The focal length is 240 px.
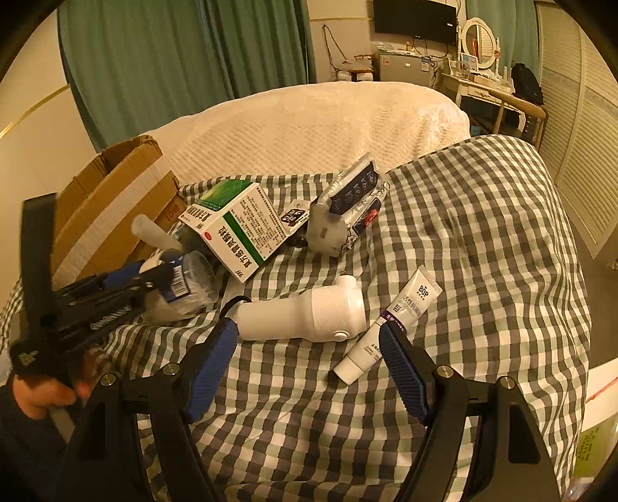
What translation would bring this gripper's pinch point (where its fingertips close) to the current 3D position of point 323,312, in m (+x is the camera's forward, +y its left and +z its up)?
(0.028, -0.009, 0.000)

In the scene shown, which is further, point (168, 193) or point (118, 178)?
point (168, 193)

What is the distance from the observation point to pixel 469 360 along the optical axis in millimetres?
122

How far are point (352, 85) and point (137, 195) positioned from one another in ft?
1.702

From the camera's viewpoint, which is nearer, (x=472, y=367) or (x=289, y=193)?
(x=472, y=367)

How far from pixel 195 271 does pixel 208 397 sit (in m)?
0.151

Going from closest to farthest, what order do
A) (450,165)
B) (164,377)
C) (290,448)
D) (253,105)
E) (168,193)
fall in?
1. (164,377)
2. (290,448)
3. (450,165)
4. (168,193)
5. (253,105)

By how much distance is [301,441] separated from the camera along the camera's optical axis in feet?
0.453

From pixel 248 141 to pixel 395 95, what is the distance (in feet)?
1.159

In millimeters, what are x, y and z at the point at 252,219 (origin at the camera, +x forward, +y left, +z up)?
(227, 55, 39)

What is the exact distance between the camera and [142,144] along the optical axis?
240 mm

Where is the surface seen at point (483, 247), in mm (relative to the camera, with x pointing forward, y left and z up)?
(175, -160, 11)

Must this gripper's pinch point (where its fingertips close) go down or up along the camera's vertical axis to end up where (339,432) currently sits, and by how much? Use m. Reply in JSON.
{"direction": "down", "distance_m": 0.089}

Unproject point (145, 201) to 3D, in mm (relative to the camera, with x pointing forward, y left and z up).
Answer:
(269, 228, 80)

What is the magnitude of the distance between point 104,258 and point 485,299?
1.329 ft

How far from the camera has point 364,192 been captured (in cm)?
24.5

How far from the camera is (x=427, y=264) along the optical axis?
0.189 metres

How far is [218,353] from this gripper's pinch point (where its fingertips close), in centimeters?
5.5

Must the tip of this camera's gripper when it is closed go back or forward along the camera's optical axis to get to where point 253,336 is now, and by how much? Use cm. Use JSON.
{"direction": "forward", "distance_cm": 4.3}

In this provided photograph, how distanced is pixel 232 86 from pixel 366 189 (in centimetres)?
238.7

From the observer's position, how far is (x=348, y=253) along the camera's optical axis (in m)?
0.245

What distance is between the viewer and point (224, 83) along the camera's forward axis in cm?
174.1

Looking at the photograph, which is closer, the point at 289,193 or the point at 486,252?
the point at 486,252

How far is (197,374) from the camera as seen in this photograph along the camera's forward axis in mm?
72

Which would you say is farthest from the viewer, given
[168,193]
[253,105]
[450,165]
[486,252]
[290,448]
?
[253,105]

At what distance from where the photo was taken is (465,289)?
169 mm

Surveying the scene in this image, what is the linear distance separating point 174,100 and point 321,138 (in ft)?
5.126
